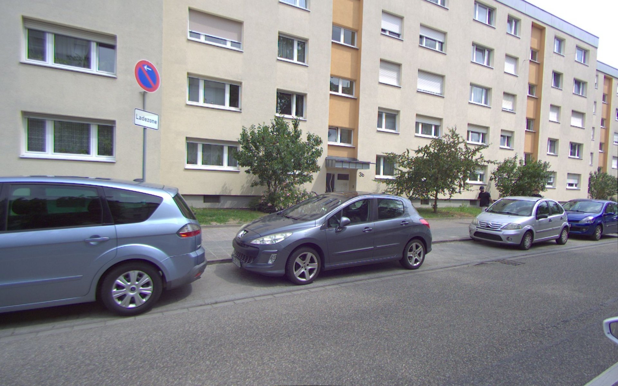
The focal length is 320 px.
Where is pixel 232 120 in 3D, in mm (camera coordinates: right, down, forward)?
(-3765, -3441, 15124)

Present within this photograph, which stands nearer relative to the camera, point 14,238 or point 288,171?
point 14,238

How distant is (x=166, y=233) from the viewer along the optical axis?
4069 mm

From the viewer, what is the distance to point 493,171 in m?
22.7

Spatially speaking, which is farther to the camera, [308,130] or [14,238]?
[308,130]

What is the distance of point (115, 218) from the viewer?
3.77 metres

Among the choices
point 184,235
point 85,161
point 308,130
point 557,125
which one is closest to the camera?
point 184,235

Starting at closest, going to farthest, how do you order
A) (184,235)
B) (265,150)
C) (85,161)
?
(184,235) → (85,161) → (265,150)

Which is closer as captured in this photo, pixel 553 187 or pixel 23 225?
pixel 23 225

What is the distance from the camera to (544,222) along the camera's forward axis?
10.1 m

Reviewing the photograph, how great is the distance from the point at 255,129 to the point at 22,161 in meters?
8.78

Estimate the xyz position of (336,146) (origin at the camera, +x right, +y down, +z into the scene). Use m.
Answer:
(1.43, -2.69, 18.23)

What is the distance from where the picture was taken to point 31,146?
33.6 ft

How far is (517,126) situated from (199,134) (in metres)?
24.5

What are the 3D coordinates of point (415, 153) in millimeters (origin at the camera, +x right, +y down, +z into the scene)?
(6754, -2603, 20514)

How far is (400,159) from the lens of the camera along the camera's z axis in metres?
18.0

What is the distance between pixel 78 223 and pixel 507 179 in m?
24.4

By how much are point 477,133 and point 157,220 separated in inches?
979

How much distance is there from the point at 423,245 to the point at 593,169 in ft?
130

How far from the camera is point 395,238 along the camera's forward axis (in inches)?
254

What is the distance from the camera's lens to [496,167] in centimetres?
2322

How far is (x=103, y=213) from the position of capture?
373cm

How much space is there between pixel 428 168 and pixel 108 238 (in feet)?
52.1
